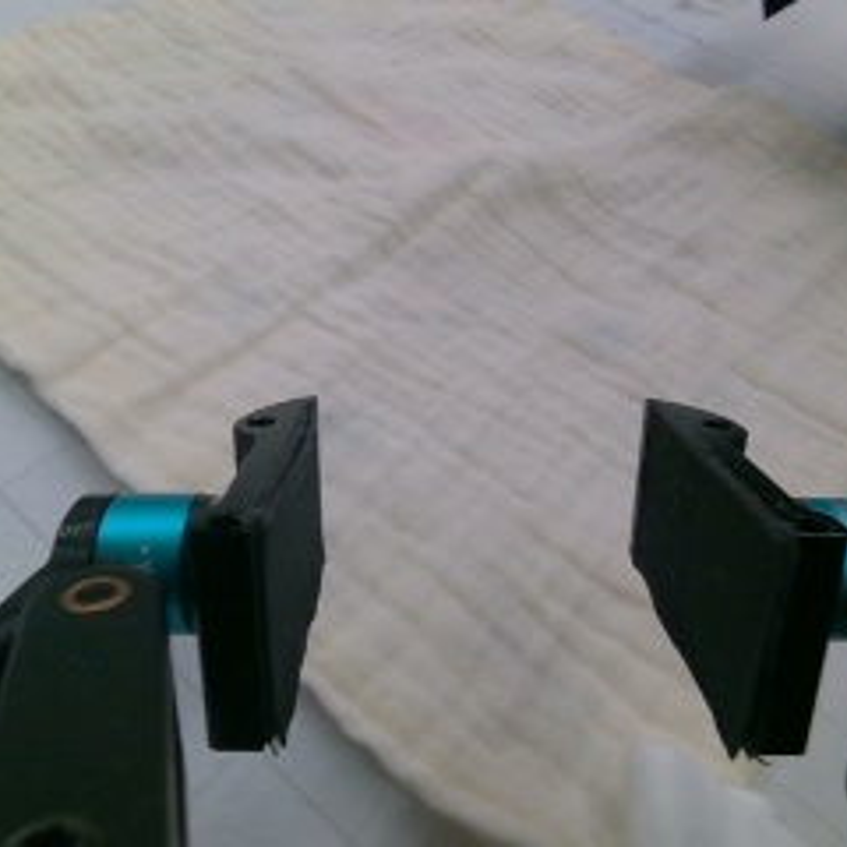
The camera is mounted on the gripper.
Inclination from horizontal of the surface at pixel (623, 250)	0°
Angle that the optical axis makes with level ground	49°
